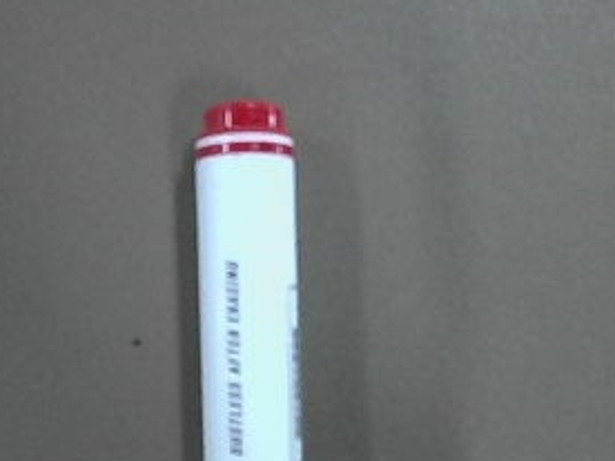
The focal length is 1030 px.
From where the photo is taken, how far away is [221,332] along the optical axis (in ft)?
0.512

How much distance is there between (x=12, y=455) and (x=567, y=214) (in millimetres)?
99

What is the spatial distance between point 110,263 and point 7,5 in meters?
0.046

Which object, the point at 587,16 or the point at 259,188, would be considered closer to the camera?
the point at 259,188

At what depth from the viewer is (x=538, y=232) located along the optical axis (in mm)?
173

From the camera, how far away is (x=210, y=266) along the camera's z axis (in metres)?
0.158

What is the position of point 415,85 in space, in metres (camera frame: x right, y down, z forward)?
(0.018, -0.024, 0.174)

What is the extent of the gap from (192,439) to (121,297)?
0.085ft

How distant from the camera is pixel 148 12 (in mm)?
172

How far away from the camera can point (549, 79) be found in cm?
17.6

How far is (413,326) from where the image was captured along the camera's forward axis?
0.170 meters

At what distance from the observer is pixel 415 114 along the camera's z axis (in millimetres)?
174

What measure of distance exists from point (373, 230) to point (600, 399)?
0.152 ft

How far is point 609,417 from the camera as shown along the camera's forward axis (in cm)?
17.1

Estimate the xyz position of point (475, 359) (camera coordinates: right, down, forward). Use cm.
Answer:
(2.8, 2.1, 17.1)

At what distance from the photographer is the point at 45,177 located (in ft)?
0.551

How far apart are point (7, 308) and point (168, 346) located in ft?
0.088

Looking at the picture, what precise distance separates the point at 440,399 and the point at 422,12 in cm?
6.5

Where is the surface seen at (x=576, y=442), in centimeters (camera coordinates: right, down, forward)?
(4.4, 3.5, 17.0)
